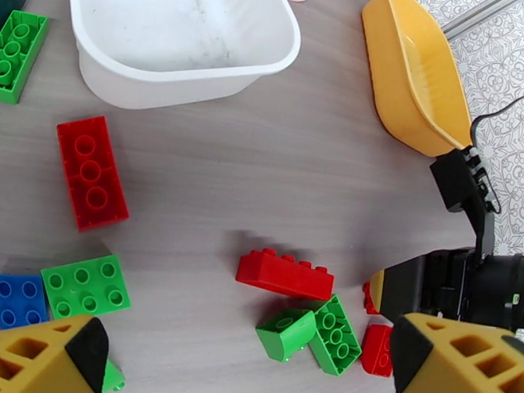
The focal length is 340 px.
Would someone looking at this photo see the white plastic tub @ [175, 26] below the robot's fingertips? No.
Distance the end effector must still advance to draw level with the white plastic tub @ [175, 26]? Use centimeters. Approx. 23.3 cm.
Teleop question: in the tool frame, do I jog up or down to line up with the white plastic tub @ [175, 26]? Up.
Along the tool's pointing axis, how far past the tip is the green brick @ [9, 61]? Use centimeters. Approx. 13.0 cm.
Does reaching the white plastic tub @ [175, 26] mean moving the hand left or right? Left.
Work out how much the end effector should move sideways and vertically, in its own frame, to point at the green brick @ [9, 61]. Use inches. 6.0 in to the left, 3.1 in up.
